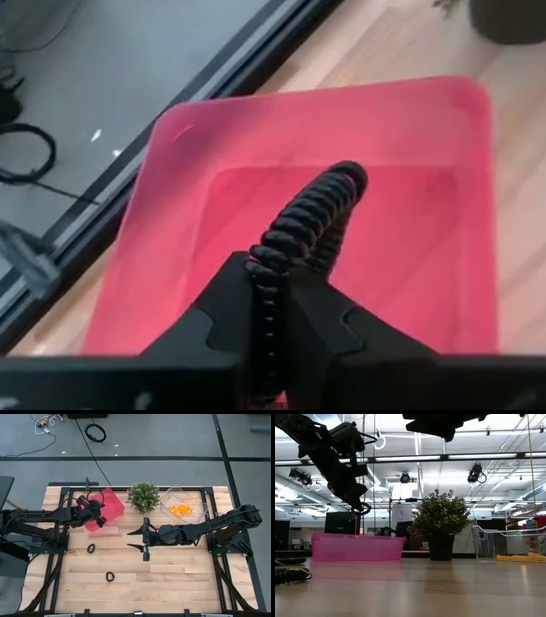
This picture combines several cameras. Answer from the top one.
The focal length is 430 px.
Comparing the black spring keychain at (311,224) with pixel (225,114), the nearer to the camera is the black spring keychain at (311,224).
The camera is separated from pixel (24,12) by 230.2 centimeters.
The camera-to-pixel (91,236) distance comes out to 31.6 centimeters.
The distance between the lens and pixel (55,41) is 207.8 centimeters.
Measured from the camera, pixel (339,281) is 26.0 centimeters away.
